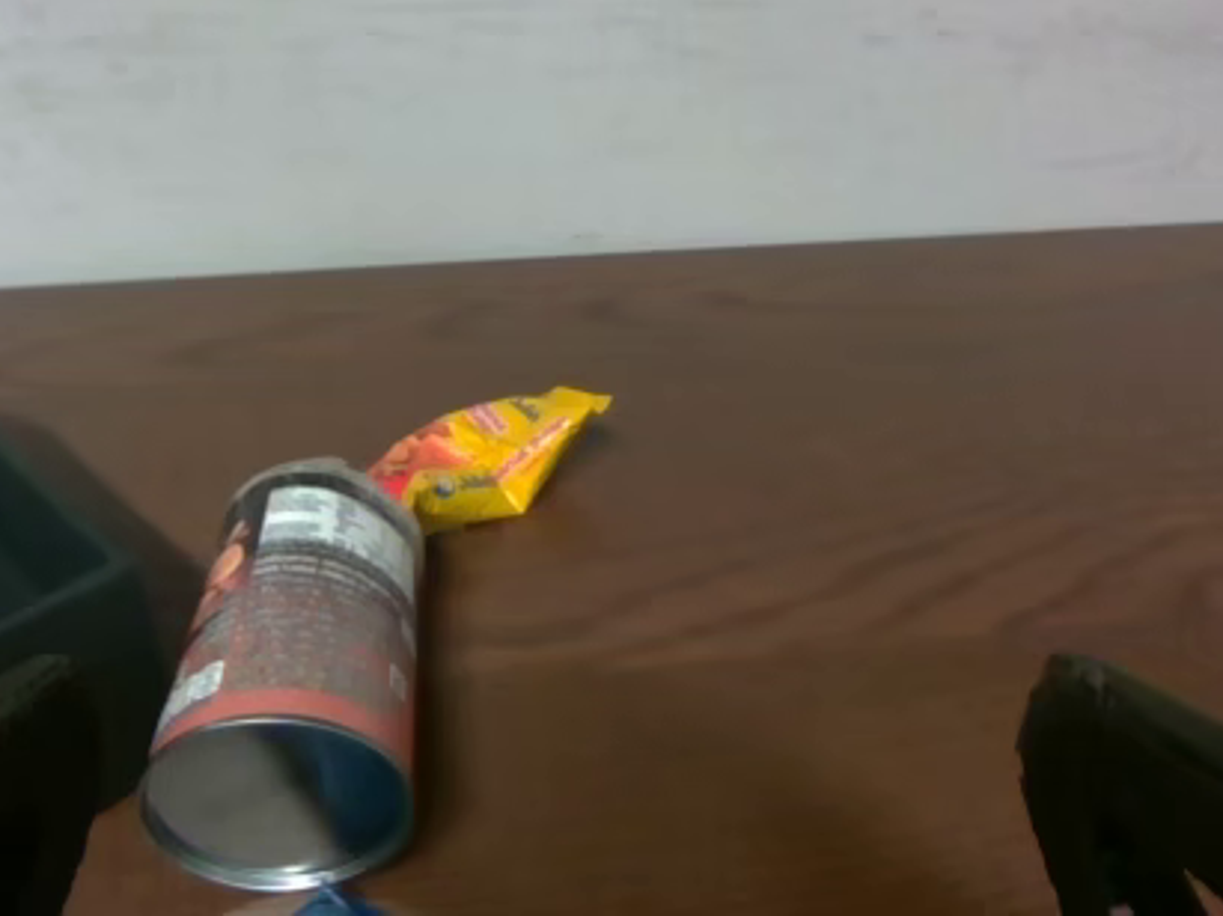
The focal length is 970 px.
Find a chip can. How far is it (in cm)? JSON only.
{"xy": [275, 792], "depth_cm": 23.3}
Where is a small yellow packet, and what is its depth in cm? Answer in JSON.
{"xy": [468, 468], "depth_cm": 37.5}
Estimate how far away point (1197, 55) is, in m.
0.577
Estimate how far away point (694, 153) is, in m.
0.583
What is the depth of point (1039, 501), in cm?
39.3
